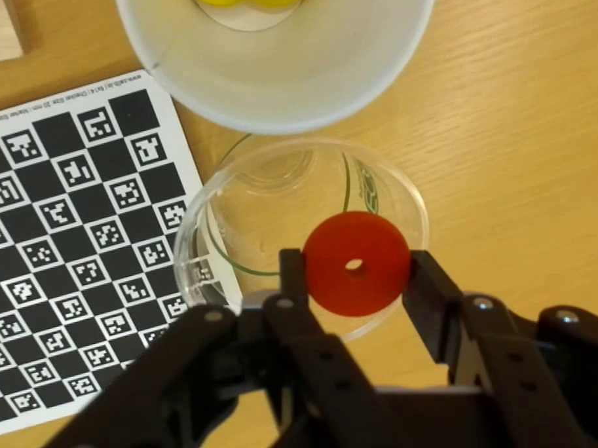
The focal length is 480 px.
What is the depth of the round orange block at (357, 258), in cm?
16.9
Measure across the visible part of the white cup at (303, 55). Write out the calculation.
Real size ≈ 8.0 cm
Edge pixels: (137, 55), (412, 55)
Size in pixels = 412 - 137 = 275 px
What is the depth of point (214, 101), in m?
0.15
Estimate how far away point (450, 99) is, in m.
0.27
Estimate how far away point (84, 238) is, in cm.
27.0
